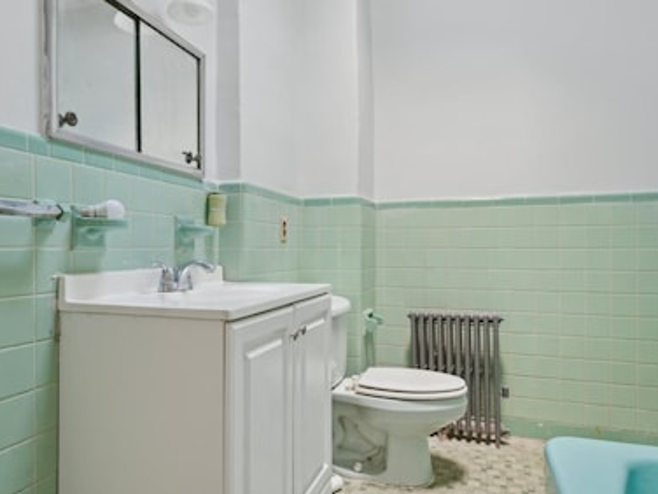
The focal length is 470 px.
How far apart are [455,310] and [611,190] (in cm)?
99

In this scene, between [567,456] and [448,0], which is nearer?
[567,456]

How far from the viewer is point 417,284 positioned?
8.95ft

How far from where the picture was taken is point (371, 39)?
9.37 ft

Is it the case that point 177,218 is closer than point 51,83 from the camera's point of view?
No

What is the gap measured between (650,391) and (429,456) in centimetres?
120

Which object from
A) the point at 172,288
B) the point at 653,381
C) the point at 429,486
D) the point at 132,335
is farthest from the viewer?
the point at 653,381

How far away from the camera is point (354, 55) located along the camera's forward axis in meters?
2.52

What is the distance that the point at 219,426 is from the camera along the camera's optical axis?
994 mm

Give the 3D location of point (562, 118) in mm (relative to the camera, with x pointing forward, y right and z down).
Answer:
(2551, 1220, -673)

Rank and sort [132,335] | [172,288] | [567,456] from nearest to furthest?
[132,335] → [567,456] → [172,288]

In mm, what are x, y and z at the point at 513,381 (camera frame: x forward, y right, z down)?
(2563, 990, 728)

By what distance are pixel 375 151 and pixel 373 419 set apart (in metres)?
1.56

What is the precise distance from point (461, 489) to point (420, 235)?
4.39 ft

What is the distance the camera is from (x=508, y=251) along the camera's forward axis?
2.61 metres

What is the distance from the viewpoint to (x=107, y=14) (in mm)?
1355

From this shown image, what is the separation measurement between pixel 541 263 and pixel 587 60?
3.52 ft

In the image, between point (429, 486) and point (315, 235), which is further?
point (315, 235)

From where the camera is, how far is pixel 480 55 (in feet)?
8.78

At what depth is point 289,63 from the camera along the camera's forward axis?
251 centimetres

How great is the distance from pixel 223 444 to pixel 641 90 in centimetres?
260

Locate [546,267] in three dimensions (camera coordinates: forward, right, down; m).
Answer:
(2.55, 1.15, 0.11)

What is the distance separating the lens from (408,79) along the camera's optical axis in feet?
9.15
